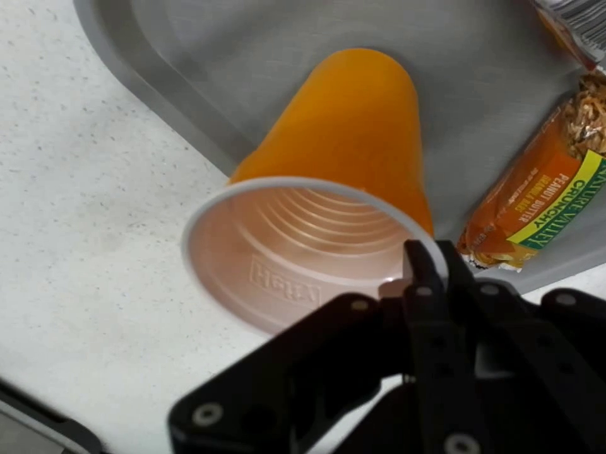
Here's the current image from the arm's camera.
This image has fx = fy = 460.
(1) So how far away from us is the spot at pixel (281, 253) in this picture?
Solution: 20.5 cm
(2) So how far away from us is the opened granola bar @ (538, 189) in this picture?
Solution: 22.4 cm
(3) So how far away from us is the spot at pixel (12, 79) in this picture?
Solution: 27.9 cm
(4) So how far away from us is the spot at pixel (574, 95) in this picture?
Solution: 20.5 cm
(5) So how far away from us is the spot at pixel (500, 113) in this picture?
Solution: 23.0 cm
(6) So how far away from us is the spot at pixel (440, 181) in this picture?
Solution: 26.4 cm
